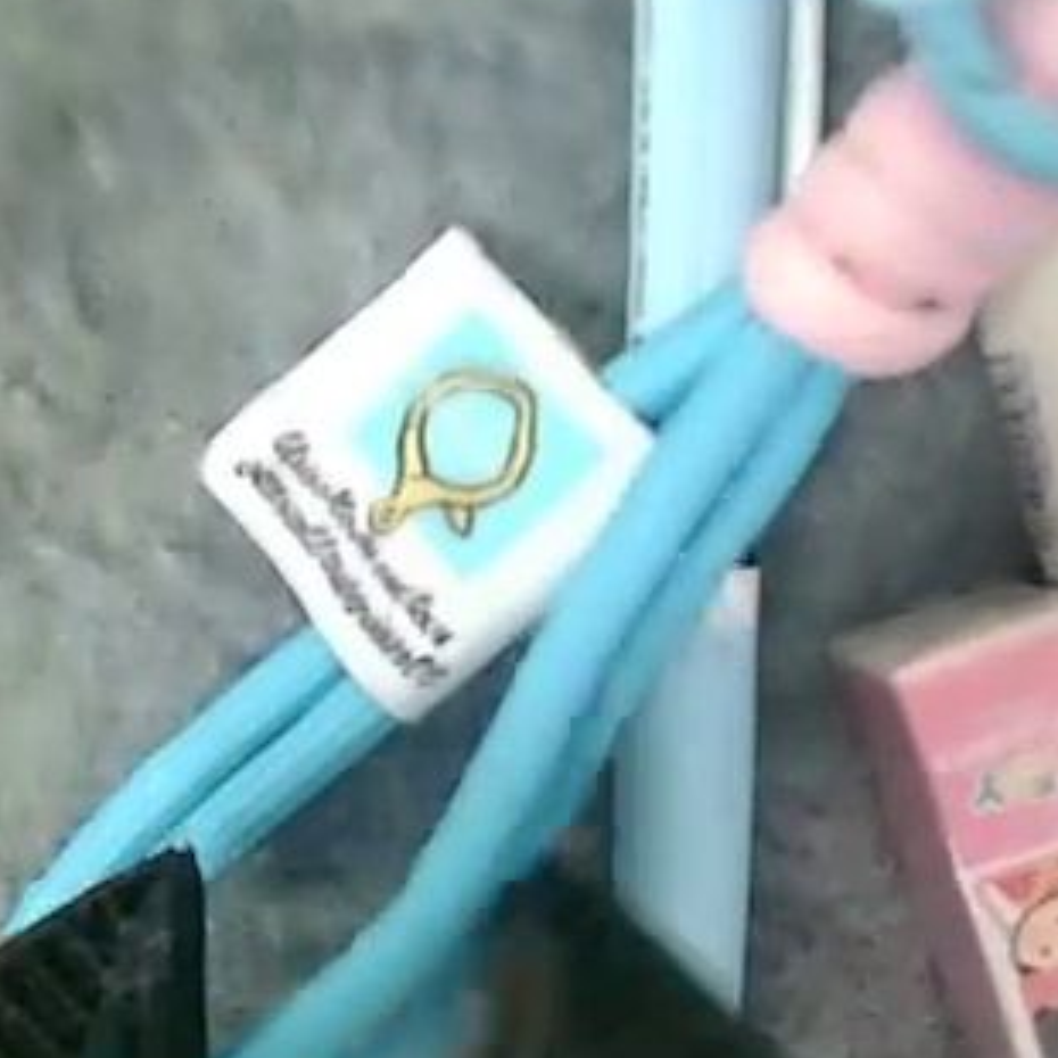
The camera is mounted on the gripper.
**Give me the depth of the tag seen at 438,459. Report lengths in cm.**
around 12.1 cm

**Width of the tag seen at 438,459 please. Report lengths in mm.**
around 29 mm

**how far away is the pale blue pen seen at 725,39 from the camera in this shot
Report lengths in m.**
around 0.117 m

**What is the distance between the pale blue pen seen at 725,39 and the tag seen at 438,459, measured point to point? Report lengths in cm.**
around 3.8 cm

